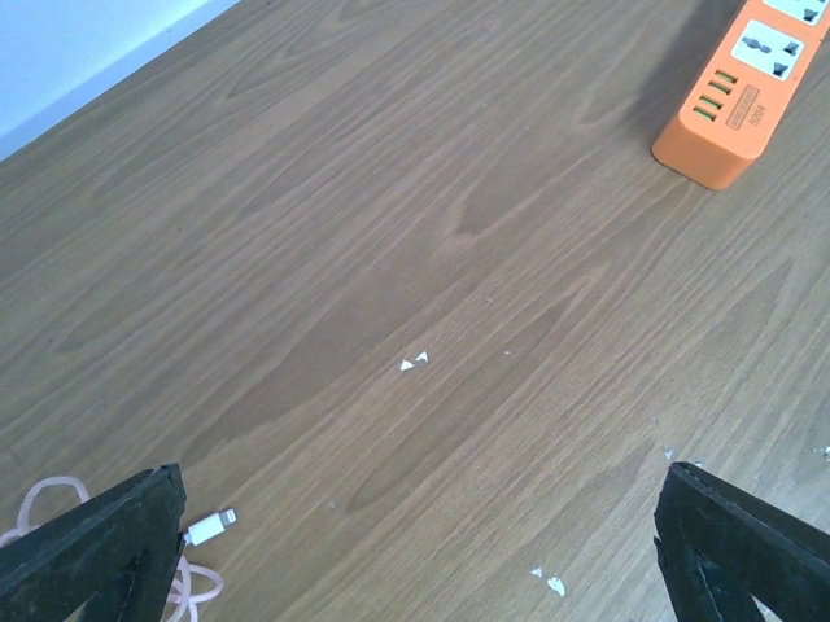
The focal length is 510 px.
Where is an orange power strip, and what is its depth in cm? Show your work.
Position in the image: (721, 128)
Opposite edges: (711, 59), (785, 107)
Apparent span = √((785 − 711)² + (107 − 59)²) = 88 px
Actual span ≈ 4.8 cm
Depth = focal length × actual span / apparent span = 510 × 4.8 / 88 = 27.8 cm
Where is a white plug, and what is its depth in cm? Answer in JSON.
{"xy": [209, 528], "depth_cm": 23.3}
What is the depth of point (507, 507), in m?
0.241
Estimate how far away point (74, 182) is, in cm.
29.6
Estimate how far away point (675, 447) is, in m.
0.250
